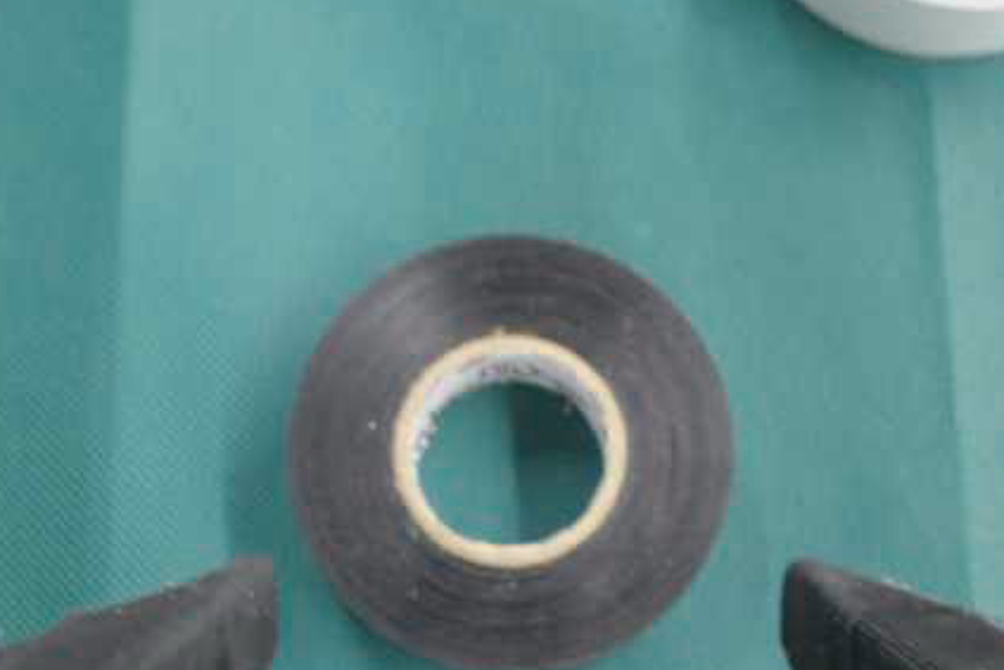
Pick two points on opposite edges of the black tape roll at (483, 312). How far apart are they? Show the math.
True size ≈ 6.9 cm
Opposite edges: (293, 454), (732, 454)
Size in the image = 732 − 293 = 439 px
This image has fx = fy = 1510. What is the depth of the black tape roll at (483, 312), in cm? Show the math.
Depth = focal length × true size / size in the image = 1510 × 6.9 / 439 = 23.7 cm
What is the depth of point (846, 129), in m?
0.262
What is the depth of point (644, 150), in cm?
26.2
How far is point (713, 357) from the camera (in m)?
0.256
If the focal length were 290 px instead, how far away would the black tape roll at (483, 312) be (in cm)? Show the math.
Depth = focal length × true size / size in the image = 290 × 6.9 / 439 = 4.6 cm
